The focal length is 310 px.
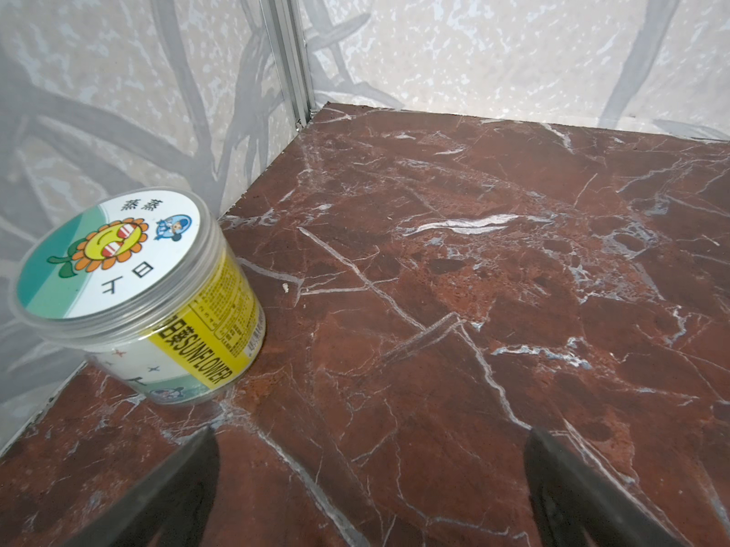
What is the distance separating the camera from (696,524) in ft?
0.434

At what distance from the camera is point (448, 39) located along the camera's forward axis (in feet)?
1.141

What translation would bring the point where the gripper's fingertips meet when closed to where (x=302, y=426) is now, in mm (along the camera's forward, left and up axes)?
(75, 36, -29)

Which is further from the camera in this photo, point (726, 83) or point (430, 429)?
point (726, 83)

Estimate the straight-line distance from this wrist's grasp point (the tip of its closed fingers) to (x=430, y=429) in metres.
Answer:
0.081

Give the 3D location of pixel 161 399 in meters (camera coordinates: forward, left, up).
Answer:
(0.176, 0.115, -0.067)

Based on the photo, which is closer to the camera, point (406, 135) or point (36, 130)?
point (36, 130)

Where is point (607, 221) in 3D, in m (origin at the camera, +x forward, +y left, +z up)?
(0.248, -0.199, 0.040)

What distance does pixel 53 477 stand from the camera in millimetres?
165

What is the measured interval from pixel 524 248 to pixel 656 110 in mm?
259

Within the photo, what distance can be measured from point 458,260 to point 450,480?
0.138m

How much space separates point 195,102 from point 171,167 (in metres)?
0.068

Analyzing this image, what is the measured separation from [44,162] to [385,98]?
1.164ft

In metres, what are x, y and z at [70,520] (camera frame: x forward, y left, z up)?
(0.153, 0.144, -0.113)

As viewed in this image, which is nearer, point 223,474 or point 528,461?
point 528,461

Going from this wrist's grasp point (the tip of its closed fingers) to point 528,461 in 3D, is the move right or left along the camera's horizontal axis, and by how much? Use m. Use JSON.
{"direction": "right", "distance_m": 0.048}

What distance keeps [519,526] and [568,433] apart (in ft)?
0.167

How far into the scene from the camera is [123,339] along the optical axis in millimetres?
129

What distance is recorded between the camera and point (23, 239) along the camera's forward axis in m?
0.212

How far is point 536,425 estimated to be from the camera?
0.528ft

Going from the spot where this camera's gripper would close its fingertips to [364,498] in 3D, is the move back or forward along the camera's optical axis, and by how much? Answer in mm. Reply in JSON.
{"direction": "forward", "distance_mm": 53}

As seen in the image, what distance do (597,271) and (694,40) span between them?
0.259 meters

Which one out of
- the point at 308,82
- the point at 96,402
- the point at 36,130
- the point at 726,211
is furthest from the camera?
the point at 308,82

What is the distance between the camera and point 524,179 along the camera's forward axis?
11.45 inches

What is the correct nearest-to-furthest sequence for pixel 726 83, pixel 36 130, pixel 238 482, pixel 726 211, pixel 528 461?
pixel 528 461
pixel 238 482
pixel 36 130
pixel 726 211
pixel 726 83

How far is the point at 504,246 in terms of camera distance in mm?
240

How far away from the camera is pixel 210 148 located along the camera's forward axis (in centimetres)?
33.6
